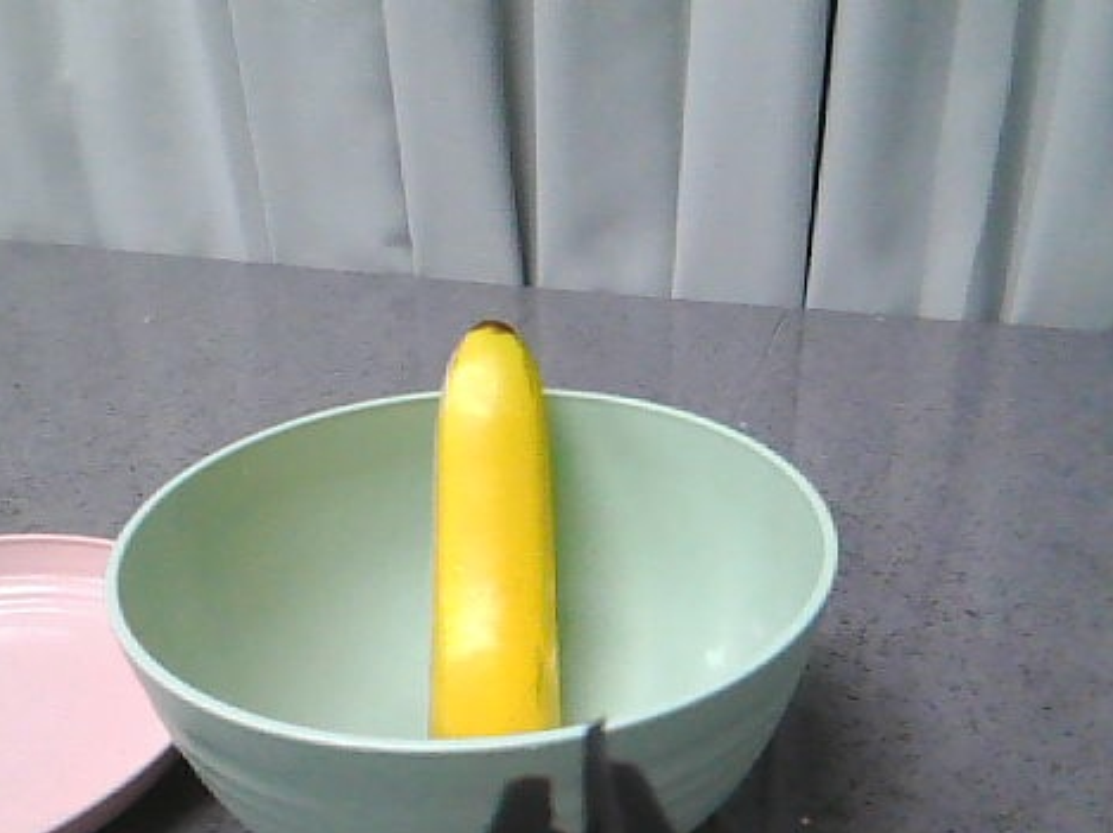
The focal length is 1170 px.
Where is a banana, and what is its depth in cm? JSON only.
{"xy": [497, 551], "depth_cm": 36.2}
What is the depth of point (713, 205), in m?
0.77
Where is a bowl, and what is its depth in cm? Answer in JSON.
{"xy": [269, 575], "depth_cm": 38.6}
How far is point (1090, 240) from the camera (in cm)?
71.3
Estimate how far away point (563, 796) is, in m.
0.11
